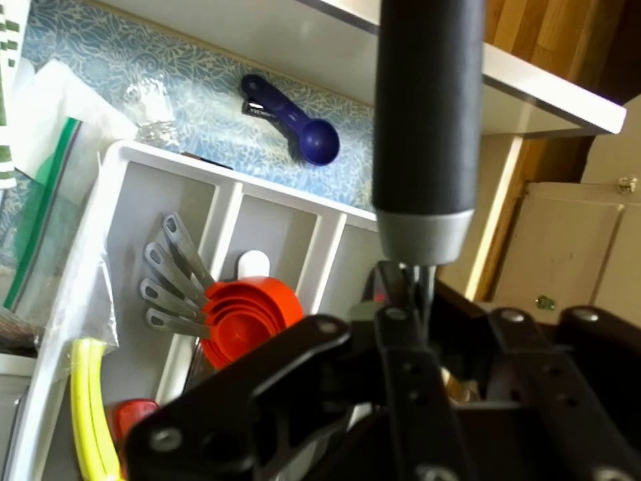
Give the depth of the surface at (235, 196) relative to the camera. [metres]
approximately 0.445 metres
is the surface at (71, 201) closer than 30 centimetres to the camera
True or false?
false
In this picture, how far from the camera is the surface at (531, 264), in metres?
approximately 1.085 metres
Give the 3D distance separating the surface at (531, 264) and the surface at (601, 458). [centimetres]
approximately 109.7 centimetres
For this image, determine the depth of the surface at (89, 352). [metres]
approximately 0.401 metres
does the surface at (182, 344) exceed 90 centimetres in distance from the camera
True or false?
false
